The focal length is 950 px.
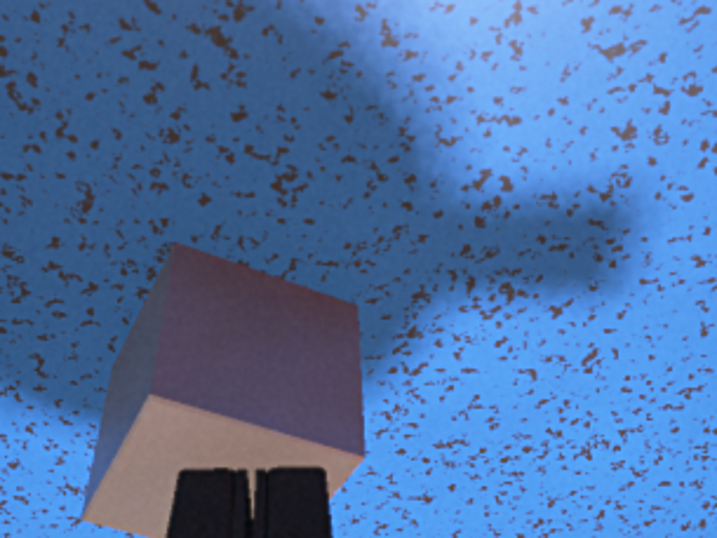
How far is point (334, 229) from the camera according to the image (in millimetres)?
146

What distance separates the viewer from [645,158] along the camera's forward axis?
0.457 feet

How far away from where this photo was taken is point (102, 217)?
143 mm

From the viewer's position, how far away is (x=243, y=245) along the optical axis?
0.484 ft

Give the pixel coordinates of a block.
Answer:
(224, 388)

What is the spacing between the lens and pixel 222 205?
14.2 cm
